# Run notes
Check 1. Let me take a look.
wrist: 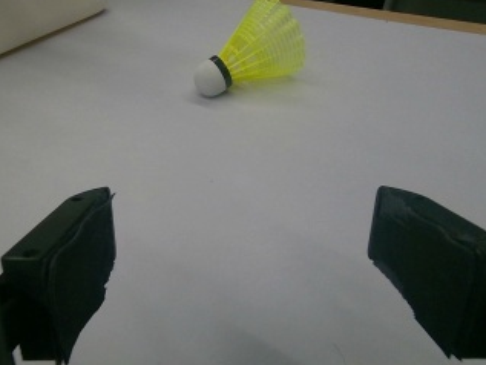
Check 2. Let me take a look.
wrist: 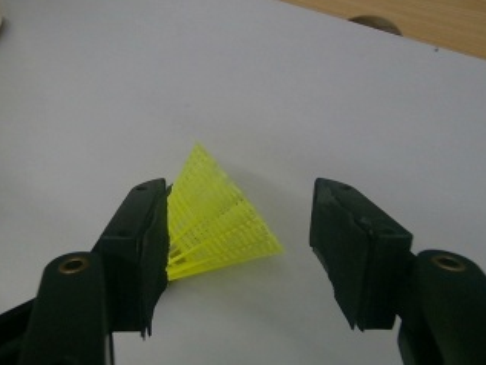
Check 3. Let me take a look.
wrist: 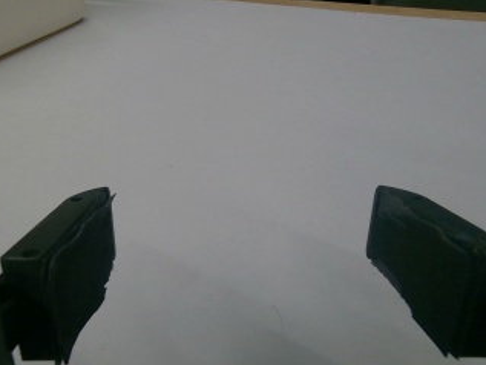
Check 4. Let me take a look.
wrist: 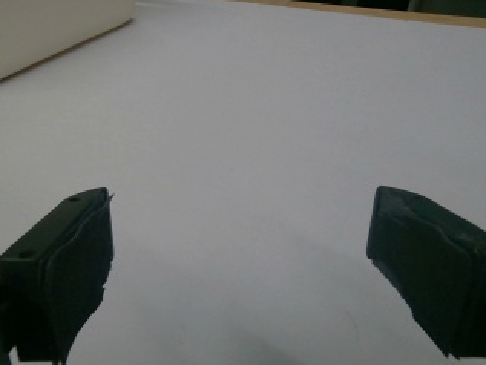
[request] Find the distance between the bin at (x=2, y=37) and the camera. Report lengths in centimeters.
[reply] 29.0 centimeters
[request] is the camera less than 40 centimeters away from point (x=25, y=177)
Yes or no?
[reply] Yes
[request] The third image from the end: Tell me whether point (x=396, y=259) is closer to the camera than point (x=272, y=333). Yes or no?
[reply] Yes
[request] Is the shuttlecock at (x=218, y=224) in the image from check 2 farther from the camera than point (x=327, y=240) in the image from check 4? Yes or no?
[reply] No
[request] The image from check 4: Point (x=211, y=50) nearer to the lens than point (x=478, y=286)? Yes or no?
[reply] No
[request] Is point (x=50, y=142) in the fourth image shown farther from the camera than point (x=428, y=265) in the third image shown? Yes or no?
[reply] Yes
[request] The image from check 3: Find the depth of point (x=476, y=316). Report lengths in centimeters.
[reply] 7.2 centimeters
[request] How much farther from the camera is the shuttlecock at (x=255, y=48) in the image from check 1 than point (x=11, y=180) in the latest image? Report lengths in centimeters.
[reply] 4.6 centimeters
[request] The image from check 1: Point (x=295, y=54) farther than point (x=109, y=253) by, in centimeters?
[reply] 16.8 centimeters
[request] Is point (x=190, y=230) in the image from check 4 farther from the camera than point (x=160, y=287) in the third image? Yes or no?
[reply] Yes
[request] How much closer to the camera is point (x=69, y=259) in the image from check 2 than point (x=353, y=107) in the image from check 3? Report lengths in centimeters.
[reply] 17.8 centimeters
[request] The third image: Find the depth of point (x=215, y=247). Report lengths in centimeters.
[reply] 15.7 centimeters
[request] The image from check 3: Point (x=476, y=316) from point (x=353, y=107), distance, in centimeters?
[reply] 19.3 centimeters
